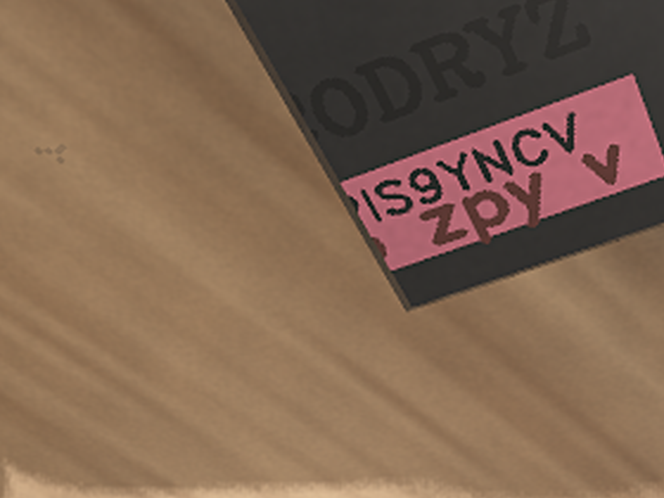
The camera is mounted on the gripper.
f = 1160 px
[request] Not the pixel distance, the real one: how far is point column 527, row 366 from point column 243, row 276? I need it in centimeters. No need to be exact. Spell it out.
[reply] three centimetres
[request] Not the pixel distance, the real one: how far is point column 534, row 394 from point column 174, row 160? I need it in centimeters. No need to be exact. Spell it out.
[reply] four centimetres
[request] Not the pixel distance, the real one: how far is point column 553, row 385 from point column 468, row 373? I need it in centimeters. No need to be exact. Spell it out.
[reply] one centimetre
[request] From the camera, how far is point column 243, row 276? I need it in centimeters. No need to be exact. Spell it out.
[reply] eleven centimetres
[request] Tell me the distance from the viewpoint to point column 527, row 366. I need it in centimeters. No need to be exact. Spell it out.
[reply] eleven centimetres
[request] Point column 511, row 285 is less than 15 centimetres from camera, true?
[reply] yes
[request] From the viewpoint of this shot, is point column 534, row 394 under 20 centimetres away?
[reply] yes
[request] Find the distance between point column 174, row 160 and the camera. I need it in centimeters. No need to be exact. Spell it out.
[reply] ten centimetres
